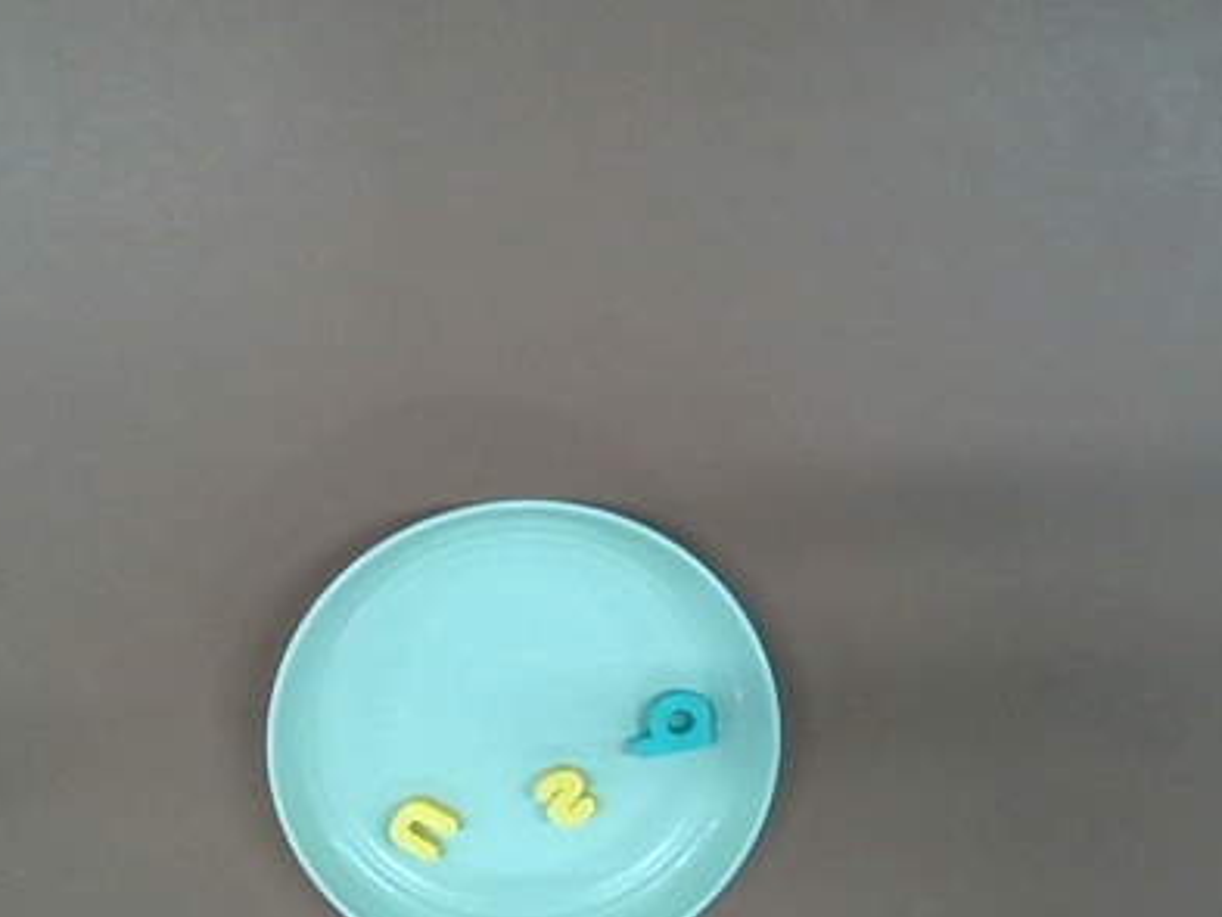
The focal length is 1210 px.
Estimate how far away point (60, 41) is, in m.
0.42
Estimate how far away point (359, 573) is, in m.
0.45
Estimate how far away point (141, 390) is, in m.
0.45
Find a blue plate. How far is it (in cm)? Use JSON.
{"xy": [492, 648], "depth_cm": 47.6}
